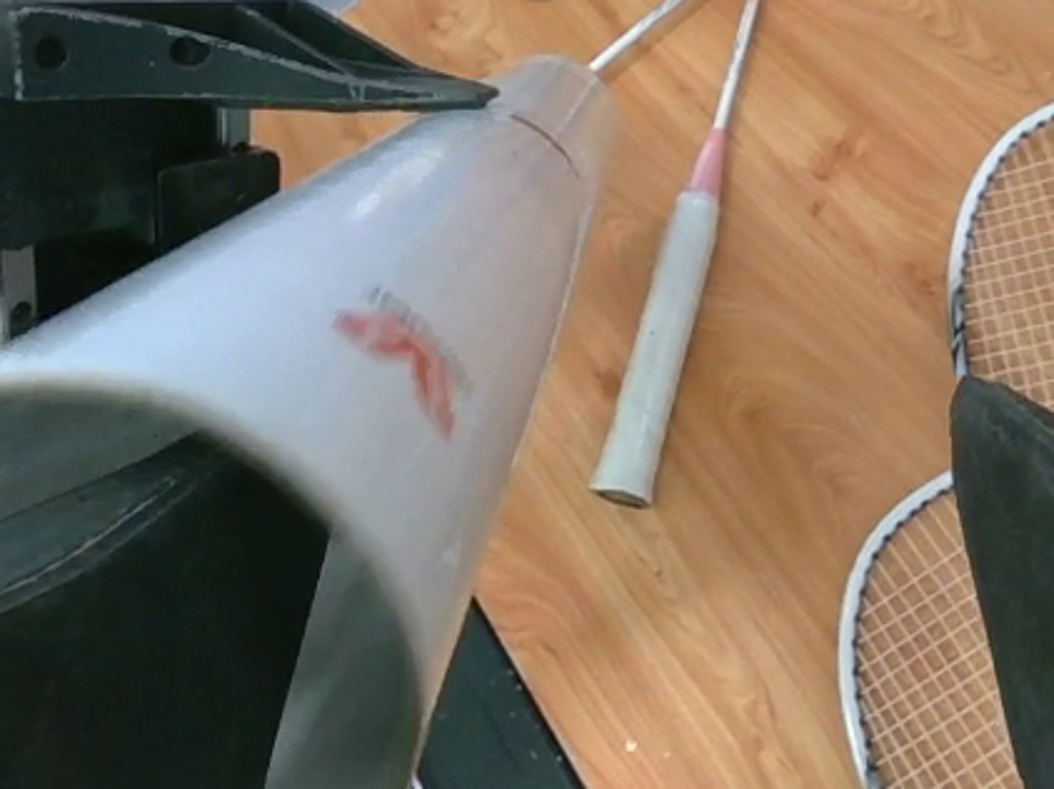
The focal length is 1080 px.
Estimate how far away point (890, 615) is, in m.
0.468
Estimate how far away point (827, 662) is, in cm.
47.0
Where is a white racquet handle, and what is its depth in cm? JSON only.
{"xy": [623, 483], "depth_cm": 50.4}
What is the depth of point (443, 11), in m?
0.703
